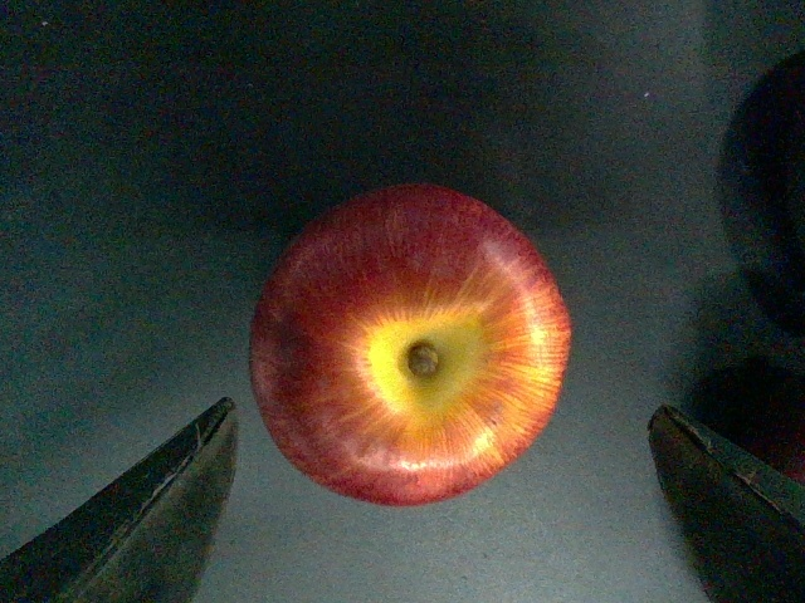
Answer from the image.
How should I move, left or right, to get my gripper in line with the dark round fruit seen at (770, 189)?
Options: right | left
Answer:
right
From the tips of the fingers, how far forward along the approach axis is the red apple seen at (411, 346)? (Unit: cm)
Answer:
0.7 cm.
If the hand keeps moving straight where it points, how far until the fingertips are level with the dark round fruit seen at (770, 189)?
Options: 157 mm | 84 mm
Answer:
84 mm
